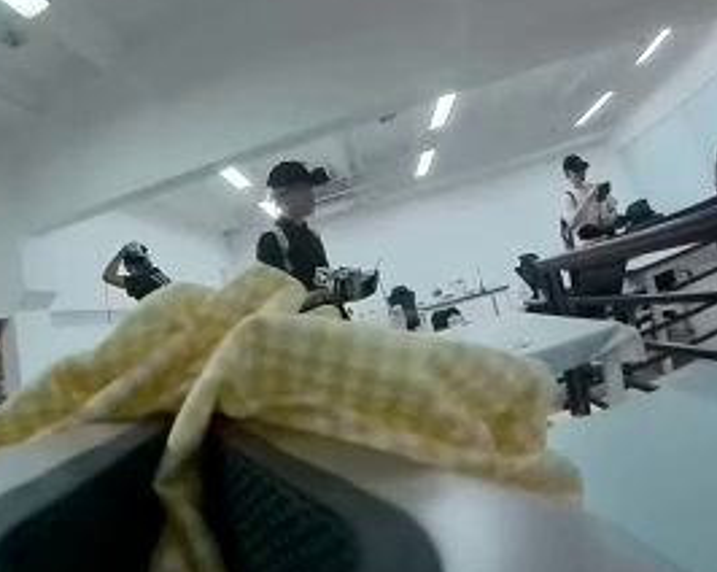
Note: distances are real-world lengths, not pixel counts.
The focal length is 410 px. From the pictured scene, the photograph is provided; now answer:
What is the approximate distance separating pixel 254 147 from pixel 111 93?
4.334 ft

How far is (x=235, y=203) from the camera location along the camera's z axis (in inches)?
205.90

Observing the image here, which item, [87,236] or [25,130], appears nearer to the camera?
[25,130]

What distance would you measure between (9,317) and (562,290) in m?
3.78

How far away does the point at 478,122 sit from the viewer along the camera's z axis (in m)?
5.14

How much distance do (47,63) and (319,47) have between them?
6.991ft

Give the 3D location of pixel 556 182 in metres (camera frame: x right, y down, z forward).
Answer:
(2.657, -1.258, 5.475)

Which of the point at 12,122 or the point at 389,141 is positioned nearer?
the point at 12,122

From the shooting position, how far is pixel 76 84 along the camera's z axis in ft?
8.21

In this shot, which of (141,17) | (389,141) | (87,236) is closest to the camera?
(141,17)

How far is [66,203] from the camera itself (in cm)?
253.7

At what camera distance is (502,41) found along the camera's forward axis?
2502 millimetres

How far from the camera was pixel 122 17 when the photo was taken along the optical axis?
2225mm

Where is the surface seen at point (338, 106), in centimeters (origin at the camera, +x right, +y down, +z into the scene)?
(-7.9, -113.2, 250.8)

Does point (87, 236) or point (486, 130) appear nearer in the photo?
point (87, 236)

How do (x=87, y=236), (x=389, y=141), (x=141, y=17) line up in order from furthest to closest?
(x=389, y=141)
(x=87, y=236)
(x=141, y=17)

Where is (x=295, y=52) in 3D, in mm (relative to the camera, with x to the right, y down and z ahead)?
(-338, -1560, 2487)

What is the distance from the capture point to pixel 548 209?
549.5 centimetres

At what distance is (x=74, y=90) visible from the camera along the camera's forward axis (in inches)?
98.54

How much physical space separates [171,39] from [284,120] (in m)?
1.17

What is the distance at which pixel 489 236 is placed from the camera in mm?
5494

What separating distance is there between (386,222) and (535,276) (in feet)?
6.37

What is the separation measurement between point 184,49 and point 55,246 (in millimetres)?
2164
